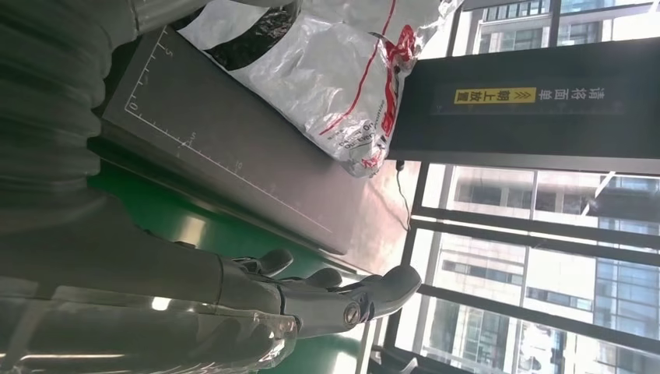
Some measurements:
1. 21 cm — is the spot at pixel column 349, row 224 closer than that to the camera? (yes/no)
No
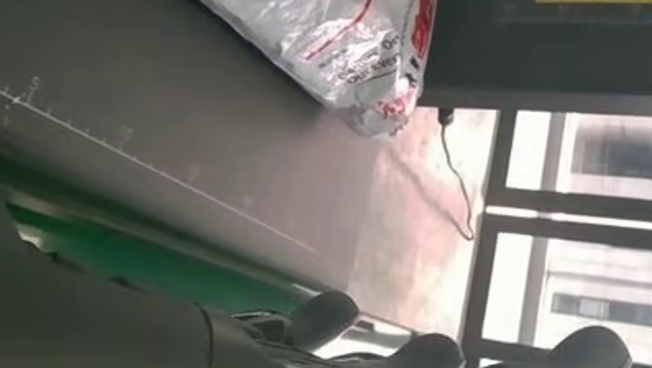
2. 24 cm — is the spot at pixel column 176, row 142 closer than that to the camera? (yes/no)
No
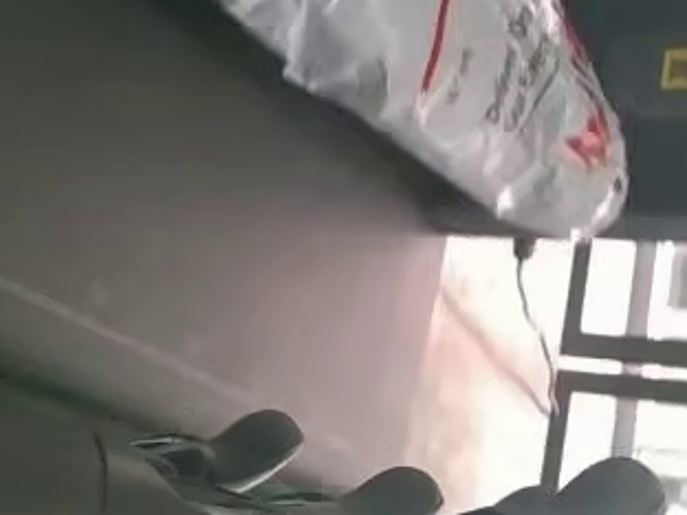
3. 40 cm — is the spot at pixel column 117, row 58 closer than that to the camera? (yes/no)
Yes
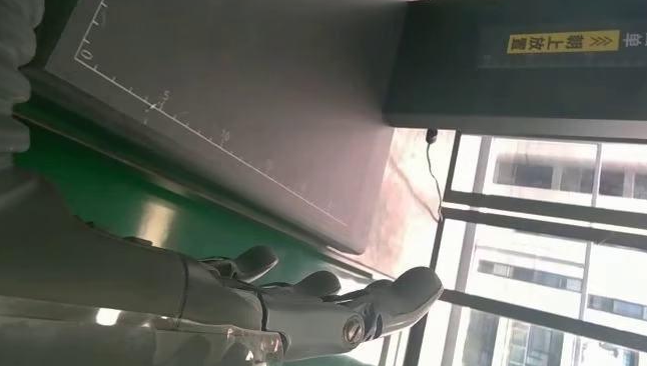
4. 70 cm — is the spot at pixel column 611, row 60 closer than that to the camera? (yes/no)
Yes
